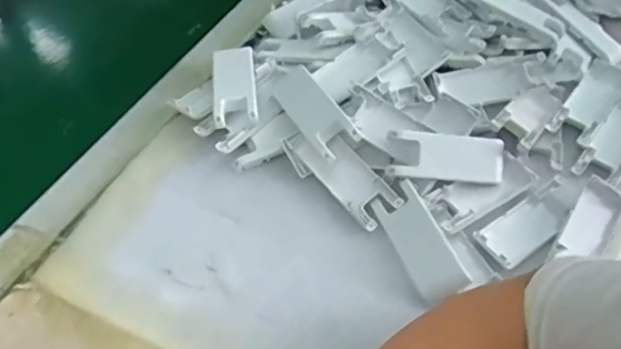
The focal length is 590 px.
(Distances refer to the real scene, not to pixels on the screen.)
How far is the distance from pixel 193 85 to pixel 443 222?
27.1cm

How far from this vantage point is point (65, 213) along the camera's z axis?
0.493 metres

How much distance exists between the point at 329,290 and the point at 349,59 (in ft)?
0.682

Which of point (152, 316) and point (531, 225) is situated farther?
point (531, 225)

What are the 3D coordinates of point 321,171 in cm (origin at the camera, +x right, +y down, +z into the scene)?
(1.0, -0.3, 49.9)

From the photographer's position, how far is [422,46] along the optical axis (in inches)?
21.60

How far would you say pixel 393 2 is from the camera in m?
0.585

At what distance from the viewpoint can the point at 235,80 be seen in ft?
1.745

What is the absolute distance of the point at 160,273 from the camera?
463mm

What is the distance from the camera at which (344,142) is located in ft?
1.664

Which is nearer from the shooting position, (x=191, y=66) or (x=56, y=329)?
(x=56, y=329)

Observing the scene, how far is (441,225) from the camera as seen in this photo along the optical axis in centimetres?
47.2

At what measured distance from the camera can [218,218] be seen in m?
0.498

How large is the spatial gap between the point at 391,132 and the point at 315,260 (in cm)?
12.3

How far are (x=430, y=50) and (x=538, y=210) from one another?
0.567 feet

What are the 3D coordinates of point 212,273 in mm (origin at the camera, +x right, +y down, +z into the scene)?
(-77, 78, 468)

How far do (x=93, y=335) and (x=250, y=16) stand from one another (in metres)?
0.358

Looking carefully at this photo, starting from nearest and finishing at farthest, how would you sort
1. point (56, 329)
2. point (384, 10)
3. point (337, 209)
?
point (56, 329)
point (337, 209)
point (384, 10)

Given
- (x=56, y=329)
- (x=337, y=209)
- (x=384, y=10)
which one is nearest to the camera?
(x=56, y=329)

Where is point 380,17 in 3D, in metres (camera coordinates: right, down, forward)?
(0.068, -0.152, 0.573)

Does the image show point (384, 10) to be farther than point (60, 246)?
Yes

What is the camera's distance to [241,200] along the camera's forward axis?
505 millimetres

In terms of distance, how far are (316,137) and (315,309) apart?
0.460 feet
